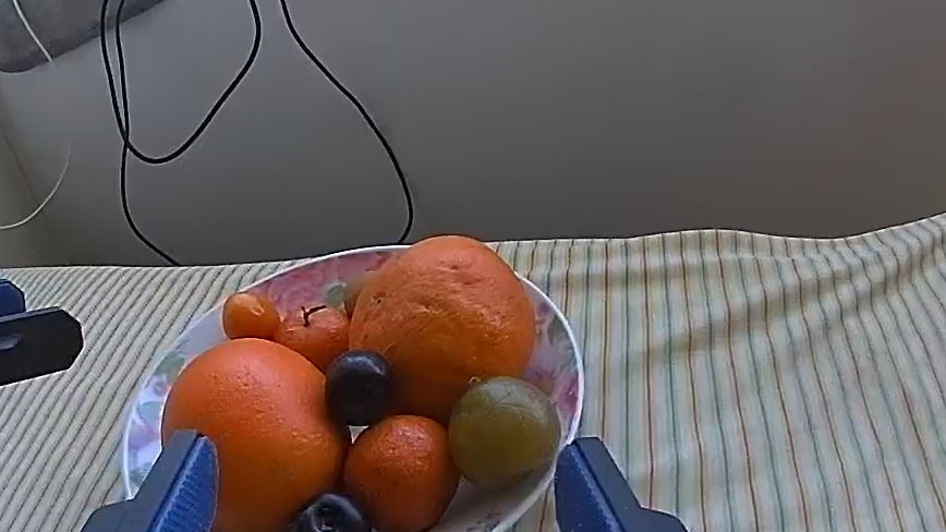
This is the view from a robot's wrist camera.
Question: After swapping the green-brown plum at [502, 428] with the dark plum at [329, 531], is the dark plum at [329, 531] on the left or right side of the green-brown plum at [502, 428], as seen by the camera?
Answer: right

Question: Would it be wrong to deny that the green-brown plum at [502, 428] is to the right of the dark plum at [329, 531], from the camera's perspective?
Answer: yes

